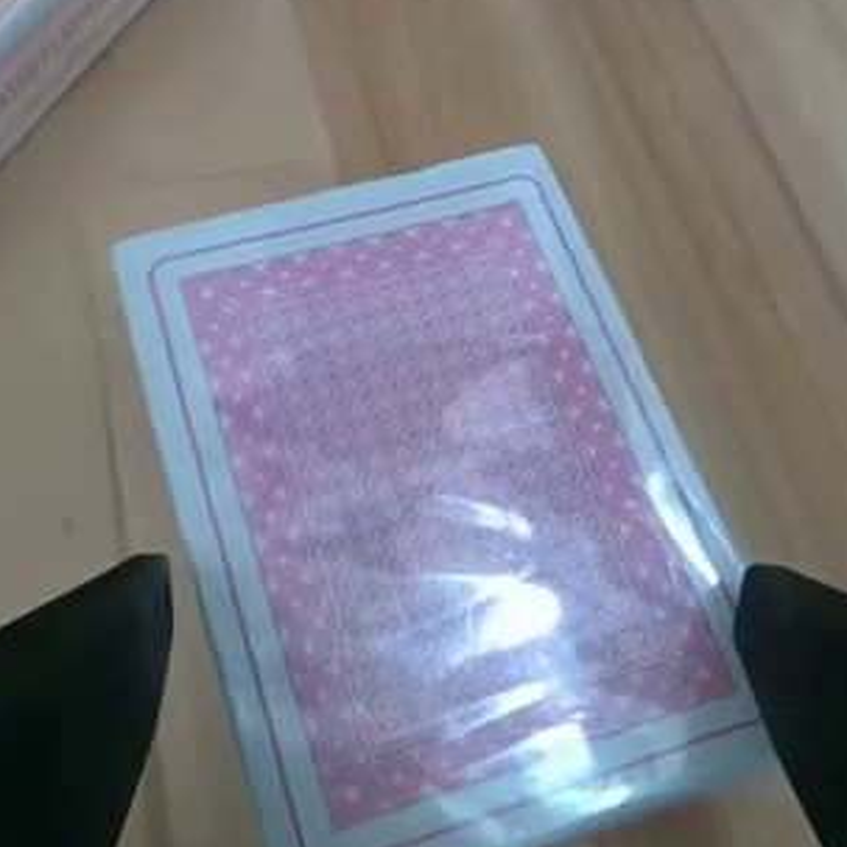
- the pink-backed card deck width (real): 2.9 inches
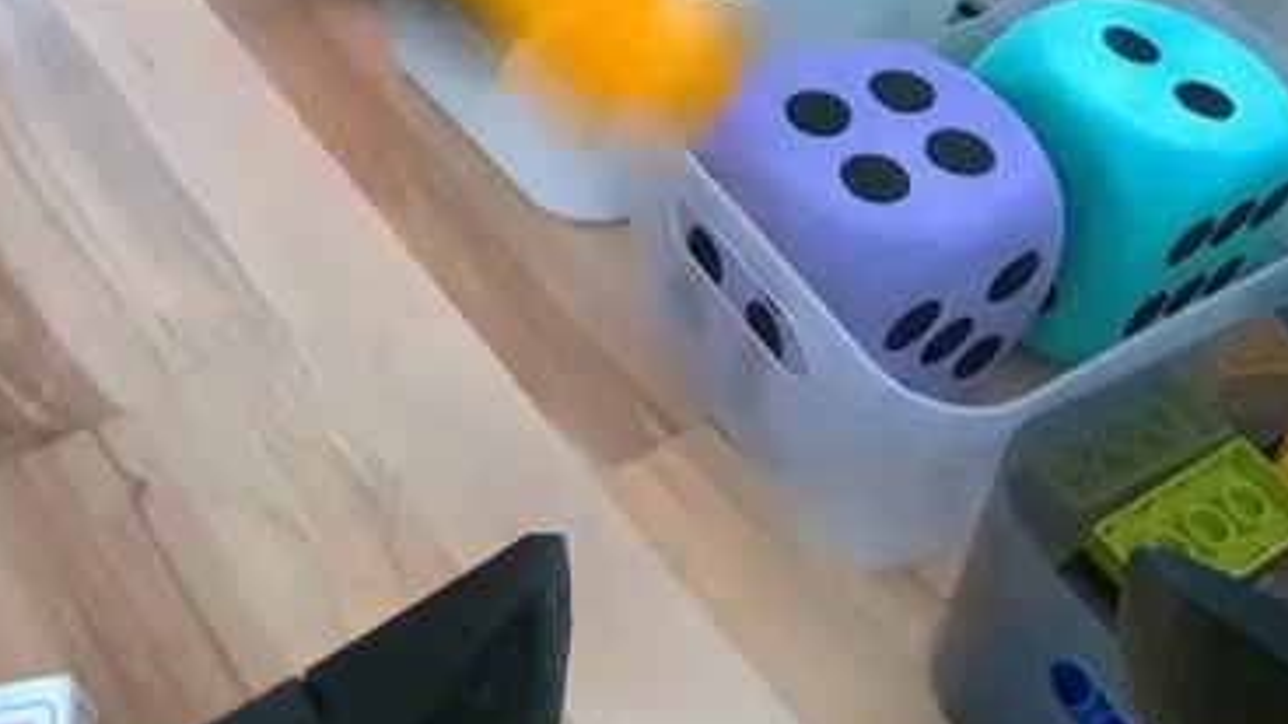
- the purple die at x=869, y=155 width (real): 3.7 inches
